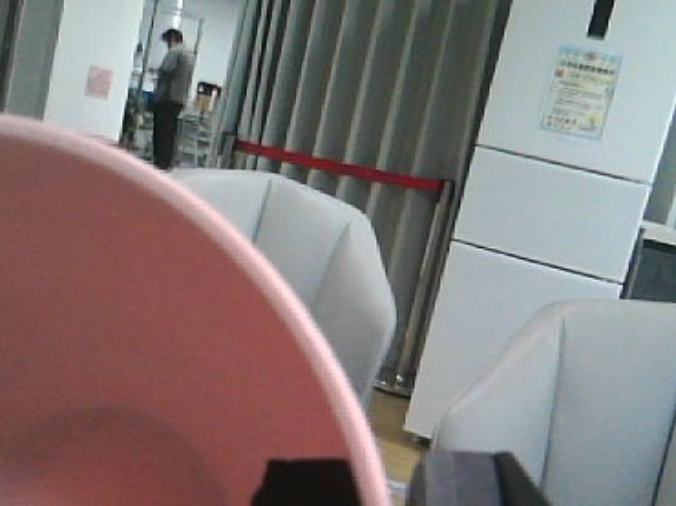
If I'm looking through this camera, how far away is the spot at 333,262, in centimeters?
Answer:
Around 147 centimeters
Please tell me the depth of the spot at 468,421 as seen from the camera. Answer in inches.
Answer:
Around 37 inches
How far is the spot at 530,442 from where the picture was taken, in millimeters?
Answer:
Around 963 millimeters
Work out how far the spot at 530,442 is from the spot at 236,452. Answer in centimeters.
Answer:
Around 86 centimeters
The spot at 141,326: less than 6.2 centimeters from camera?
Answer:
No
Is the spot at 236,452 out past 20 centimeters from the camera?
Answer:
No
